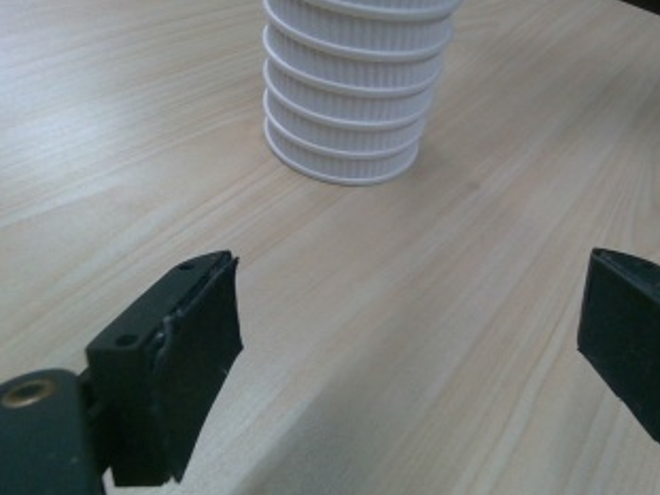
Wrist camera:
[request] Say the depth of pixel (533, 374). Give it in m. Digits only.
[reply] 0.15
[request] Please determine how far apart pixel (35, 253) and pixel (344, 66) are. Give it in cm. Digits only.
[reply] 13
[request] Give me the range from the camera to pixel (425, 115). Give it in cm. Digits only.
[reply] 20
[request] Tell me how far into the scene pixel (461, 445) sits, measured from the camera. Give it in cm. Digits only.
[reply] 14
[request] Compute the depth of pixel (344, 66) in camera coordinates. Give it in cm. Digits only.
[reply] 17
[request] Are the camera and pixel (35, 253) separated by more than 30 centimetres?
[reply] no
